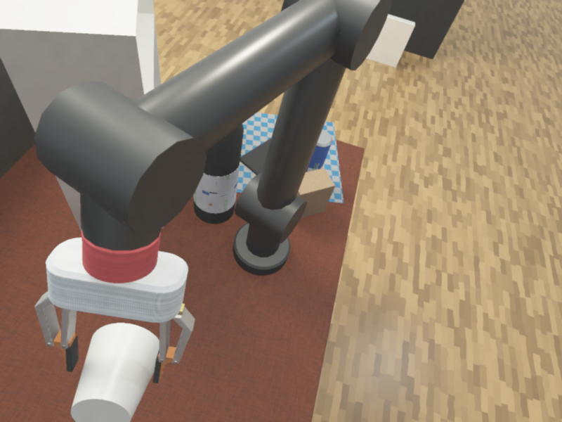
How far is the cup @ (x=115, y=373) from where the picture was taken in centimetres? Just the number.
42.9
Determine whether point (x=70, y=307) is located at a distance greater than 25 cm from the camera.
yes
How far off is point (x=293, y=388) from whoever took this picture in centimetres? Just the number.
65.3
